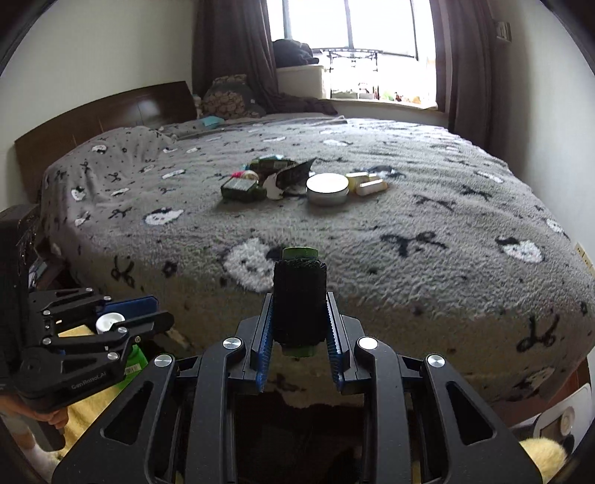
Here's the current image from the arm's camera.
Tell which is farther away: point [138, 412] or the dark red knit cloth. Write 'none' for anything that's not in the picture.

none

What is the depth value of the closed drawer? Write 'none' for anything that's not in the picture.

none

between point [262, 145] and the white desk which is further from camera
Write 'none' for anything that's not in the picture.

none

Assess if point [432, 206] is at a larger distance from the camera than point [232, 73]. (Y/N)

N

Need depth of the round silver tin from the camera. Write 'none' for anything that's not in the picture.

34.3 centimetres

